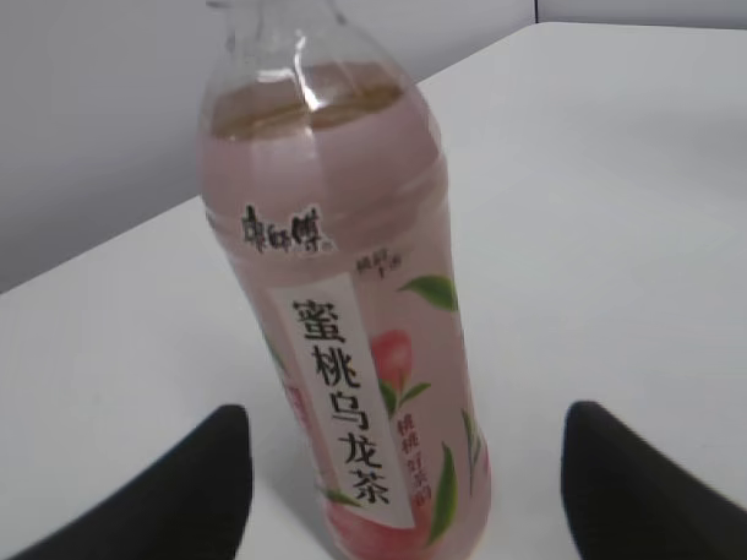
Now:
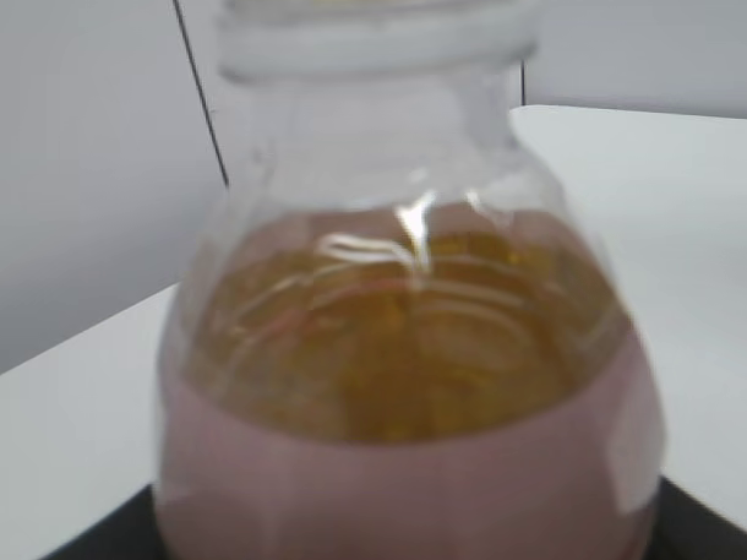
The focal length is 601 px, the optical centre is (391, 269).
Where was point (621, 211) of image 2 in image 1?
[606, 110]
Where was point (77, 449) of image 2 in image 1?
[153, 294]
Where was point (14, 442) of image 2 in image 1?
[104, 291]
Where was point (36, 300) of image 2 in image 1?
[105, 197]
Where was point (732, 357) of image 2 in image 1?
[669, 218]
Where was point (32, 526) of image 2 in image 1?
[125, 341]
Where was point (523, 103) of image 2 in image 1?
[536, 21]
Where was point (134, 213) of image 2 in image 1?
[181, 123]
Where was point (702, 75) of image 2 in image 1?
out of view
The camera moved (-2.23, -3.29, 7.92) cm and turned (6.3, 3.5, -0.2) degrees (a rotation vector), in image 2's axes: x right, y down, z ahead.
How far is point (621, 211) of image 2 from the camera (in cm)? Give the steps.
In image 1: (606, 110)
Lens distortion: small
With the camera's turn undone = (606, 110) rotated by (-6.3, -3.5, 0.2) degrees = (562, 182)
Parallax in x = 562 − 621 = -59 px
Pixels from centre = 562 − 391 = 171 px
Depth = (focal length × move right − pixels from centre × move ahead) / parallax = (601 × (-2.23) − 171 × 7.92) / (-59) = (-1340.23 − 1354.32) / (-59) = -2694.55 / (-59) = 45.7 cm
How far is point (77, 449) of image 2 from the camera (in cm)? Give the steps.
In image 1: (153, 294)
Lens distortion: small
With the camera's turn undone = (153, 294) rotated by (-6.3, -3.5, 0.2) degrees = (106, 361)
Parallax in y = 361 − 449 = -88 px
Pixels from centre = 361 − 269 = 92 px
Depth = (focal length × move down − pixels from centre × move ahead) / parallax = (601 × (-3.29) − 92 × 7.92) / (-88) = (-1977.29 − 728.64) / (-88) = -2705.93 / (-88) = 30.7 cm
